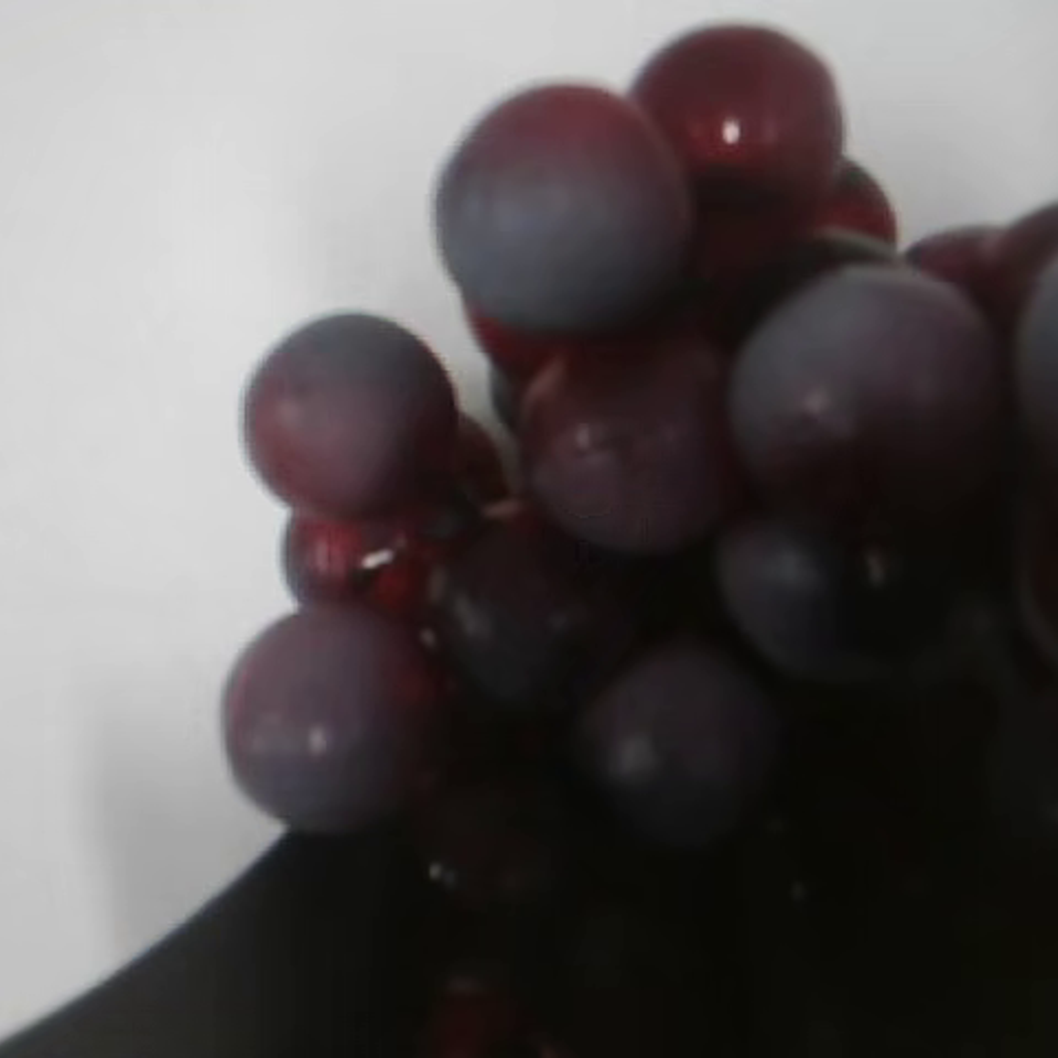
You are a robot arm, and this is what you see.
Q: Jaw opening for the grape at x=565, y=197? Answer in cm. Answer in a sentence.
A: The true width of the grape at x=565, y=197 is 1.8 cm.
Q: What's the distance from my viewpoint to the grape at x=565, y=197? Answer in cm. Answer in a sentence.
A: The photo places the grape at x=565, y=197 at a depth of 7.1 cm.
